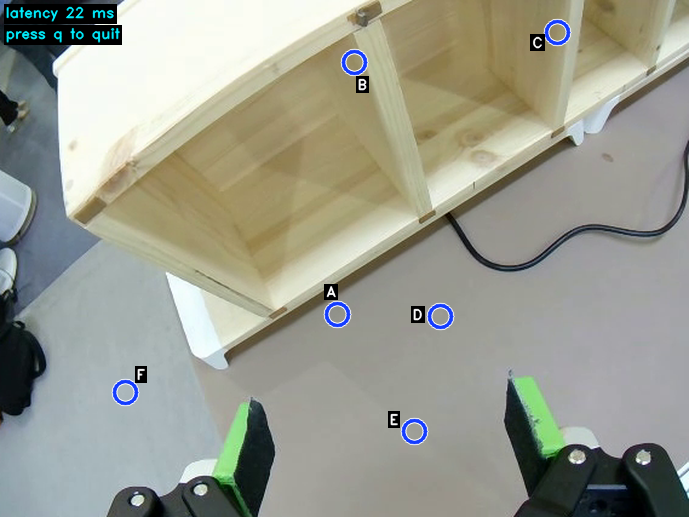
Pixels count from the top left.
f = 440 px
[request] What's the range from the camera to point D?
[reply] 48.0 centimetres
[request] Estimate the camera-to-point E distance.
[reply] 44.6 centimetres
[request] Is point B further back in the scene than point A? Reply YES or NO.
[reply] NO
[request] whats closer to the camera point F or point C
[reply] Point C
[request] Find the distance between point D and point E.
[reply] 13.1 centimetres
